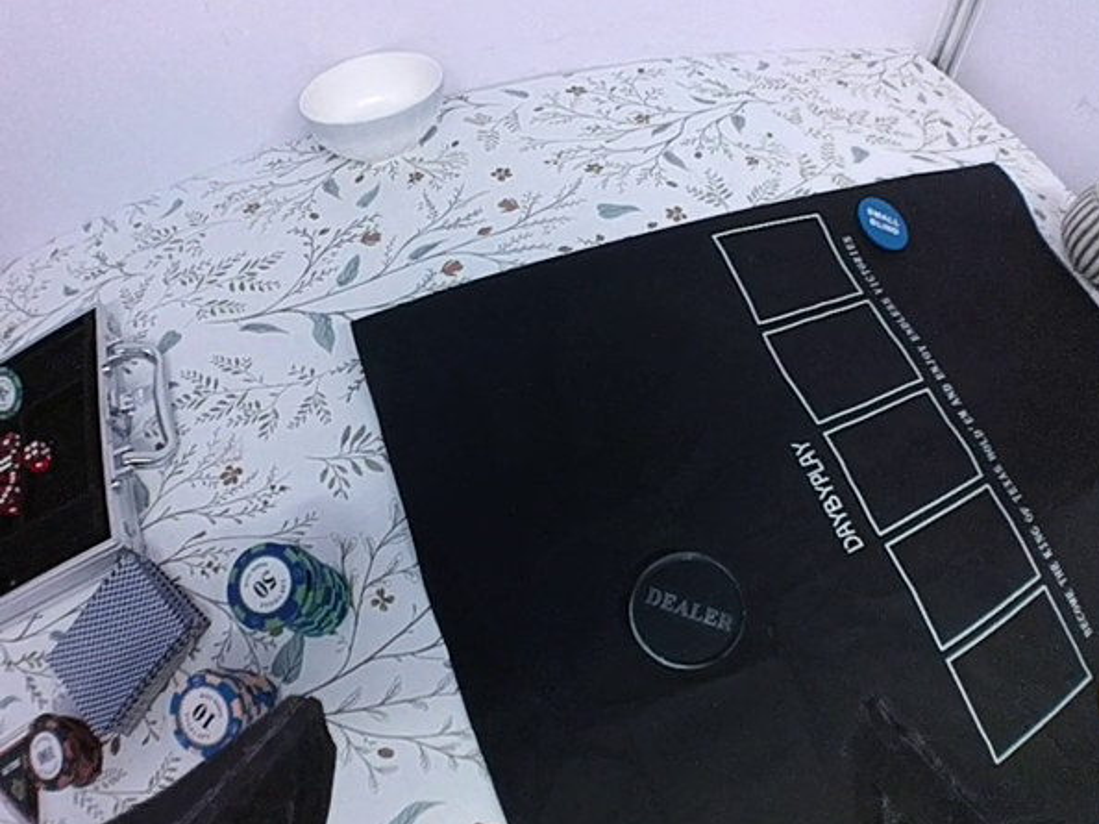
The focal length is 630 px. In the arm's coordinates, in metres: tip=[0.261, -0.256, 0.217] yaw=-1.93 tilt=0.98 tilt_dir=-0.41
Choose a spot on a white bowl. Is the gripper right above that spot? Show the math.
White bowl: at (359, 126)
Where the gripper would land: (560, 749)
Error right in the image ≈ -0.156 m
Error up in the image ≈ 0.391 m
Image right, in the arm's axes = (cos(yaw), sin(yaw)) = (cos(-1.93), sin(-1.93)) = (-0.352, -0.936)
Image up, in the arm's axes = (-sin(yaw), cos(yaw)) = (0.936, -0.352)
Move = error right * image right + error up * image up = -0.156 * (-0.352, -0.936) + 0.391 * (0.936, -0.352) = (0.421, 0.008) m
New position = tip + move = (0.261, -0.256) + (0.421, 0.008) = (0.682, -0.248) m
Distance to move = sqrt(0.421^2 + 0.008^2) = 0.421 m
Lined up (within 0.02 m)? 0.421 >= 0.02, so no
